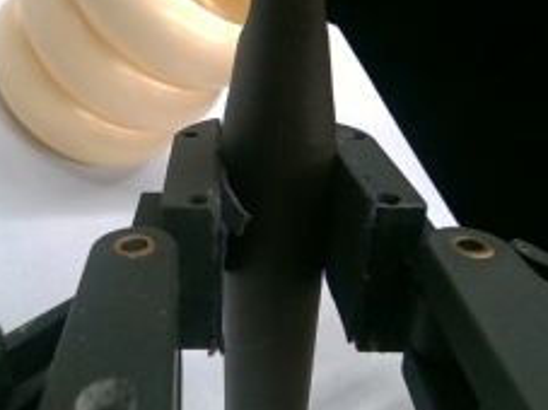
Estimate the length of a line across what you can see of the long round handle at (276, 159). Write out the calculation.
True span ≈ 1.9 cm
Opposite edges: (223, 159), (331, 159)
Apparent span = 331 - 223 = 108 px
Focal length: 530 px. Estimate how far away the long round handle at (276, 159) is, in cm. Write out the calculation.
Depth = focal length × true span / apparent span = 530 × 1.9 / 108 = 9.3 cm
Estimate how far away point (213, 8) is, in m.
0.27
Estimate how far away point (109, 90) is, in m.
0.21
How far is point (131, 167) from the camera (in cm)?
27.0
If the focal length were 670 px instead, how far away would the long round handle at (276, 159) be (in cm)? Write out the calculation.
Depth = focal length × true span / apparent span = 670 × 1.9 / 108 = 11.8 cm
